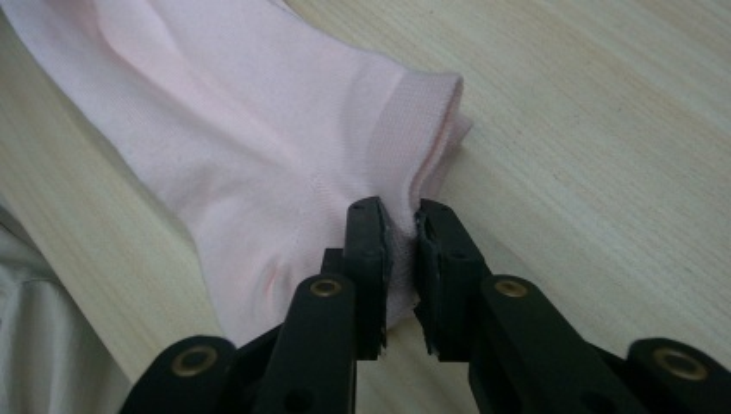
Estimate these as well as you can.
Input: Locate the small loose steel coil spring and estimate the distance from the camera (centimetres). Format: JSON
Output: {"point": null, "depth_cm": null}
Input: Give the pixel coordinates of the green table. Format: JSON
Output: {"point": null}
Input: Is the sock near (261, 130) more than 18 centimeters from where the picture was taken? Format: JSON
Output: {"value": false}
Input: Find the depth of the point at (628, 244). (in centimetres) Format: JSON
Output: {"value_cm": 11.4}
